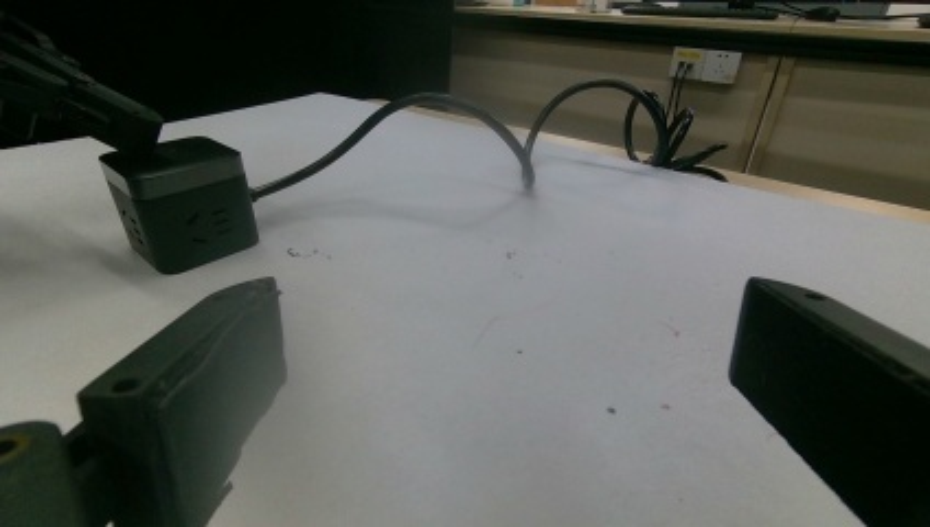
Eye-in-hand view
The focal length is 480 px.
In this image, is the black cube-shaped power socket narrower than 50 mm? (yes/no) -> no
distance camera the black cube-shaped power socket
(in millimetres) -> From the look of it, the black cube-shaped power socket is 253 mm from the camera.
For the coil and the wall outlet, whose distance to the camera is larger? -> Between the coil and the wall outlet, the greater distance from the camera belongs to the wall outlet.
